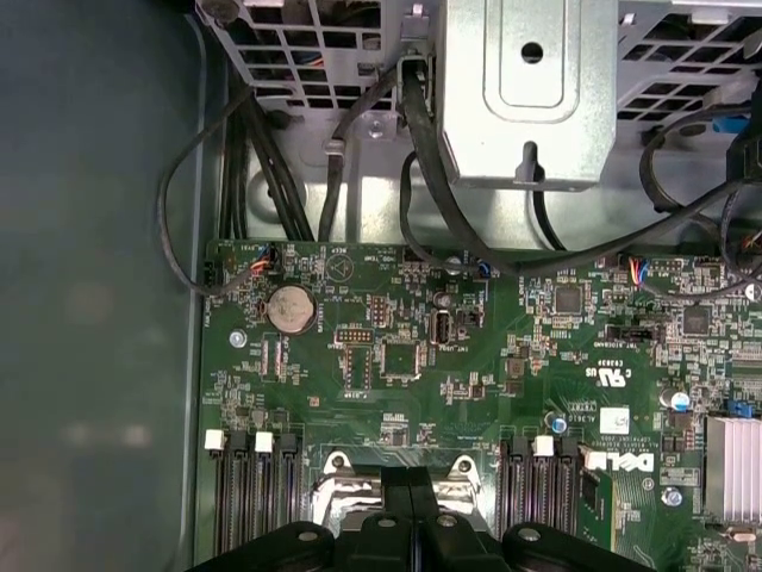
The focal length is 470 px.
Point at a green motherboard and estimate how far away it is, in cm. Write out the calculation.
Pixel: (575, 384)
Edge pixels: (199, 401), (747, 412)
Span in the image = √((747 − 199)² + (412 − 401)²) = 548 px
Physical span ≈ 23.7 cm
Depth = focal length × physical span / span in the image = 470 × 23.7 / 548 = 20.3 cm
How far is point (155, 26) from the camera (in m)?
0.16
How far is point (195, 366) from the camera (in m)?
0.21
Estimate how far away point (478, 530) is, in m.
0.11
